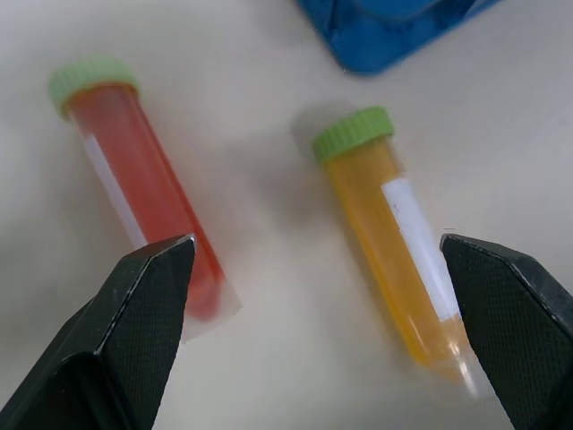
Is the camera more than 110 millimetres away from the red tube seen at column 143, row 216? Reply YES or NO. YES
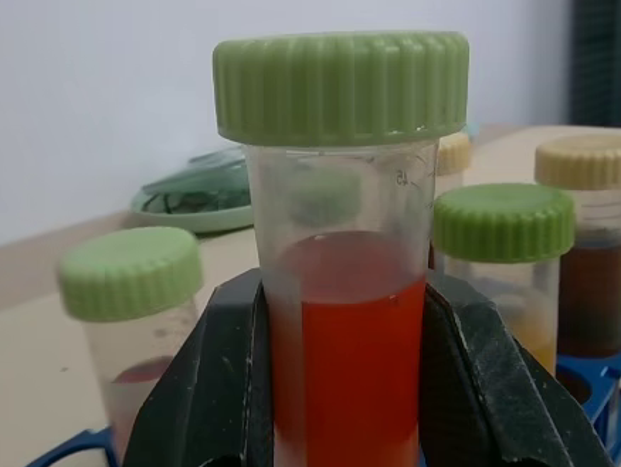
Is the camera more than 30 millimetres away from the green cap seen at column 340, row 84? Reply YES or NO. YES
